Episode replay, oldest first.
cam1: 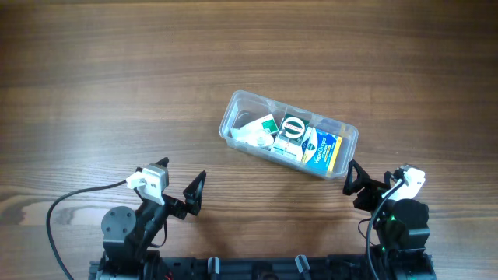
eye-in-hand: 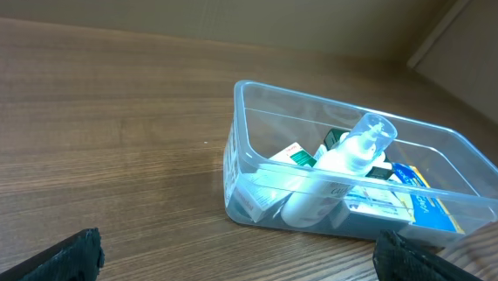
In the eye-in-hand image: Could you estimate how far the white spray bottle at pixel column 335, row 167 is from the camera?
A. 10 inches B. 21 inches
A. 10 inches

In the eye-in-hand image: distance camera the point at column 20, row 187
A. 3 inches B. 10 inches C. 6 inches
B. 10 inches

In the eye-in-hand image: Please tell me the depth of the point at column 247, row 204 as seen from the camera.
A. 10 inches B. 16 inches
A. 10 inches

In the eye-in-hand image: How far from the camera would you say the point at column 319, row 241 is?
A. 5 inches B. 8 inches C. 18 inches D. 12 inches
D. 12 inches

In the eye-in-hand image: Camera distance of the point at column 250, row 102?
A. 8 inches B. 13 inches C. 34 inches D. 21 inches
B. 13 inches

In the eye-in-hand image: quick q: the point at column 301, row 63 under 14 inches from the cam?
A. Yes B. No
B. No

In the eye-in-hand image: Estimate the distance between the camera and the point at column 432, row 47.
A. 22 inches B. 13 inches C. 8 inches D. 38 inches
D. 38 inches

